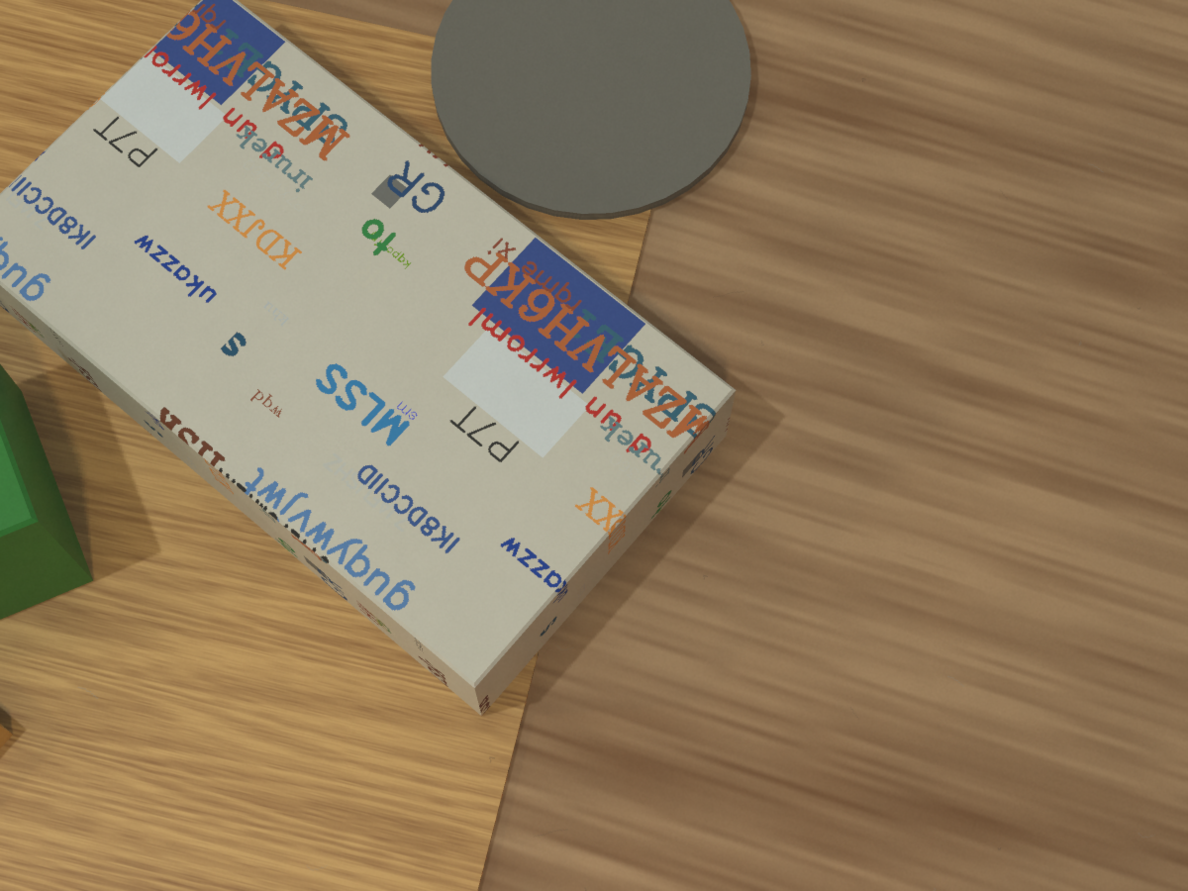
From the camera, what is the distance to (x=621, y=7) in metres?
0.565

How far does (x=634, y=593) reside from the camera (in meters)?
0.518

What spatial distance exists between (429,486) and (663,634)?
7.6cm

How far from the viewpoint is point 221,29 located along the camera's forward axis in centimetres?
52.5

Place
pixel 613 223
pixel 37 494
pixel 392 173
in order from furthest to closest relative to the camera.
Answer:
pixel 613 223
pixel 392 173
pixel 37 494

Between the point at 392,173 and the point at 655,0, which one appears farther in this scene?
the point at 655,0

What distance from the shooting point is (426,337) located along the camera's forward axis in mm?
498

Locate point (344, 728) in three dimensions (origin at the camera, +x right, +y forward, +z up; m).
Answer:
(-0.064, 0.504, -0.072)

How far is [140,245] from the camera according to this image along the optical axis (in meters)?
0.505

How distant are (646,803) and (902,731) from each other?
0.068 m

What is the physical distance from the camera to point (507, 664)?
19.12 inches

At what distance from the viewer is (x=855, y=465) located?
529 mm

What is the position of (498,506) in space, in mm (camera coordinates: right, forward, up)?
(-23, 484, -15)

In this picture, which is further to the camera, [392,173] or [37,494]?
[392,173]

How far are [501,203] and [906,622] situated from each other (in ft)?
0.523

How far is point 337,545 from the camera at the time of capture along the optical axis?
48.0cm

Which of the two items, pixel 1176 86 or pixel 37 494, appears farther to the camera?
pixel 1176 86

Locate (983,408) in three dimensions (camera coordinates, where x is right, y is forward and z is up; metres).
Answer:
(0.105, 0.535, 0.010)

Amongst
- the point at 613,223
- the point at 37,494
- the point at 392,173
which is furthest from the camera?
the point at 613,223

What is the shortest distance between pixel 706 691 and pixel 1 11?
0.917 ft

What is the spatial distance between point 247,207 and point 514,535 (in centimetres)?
11.2

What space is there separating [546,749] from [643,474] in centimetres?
7.6

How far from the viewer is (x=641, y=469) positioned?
487mm
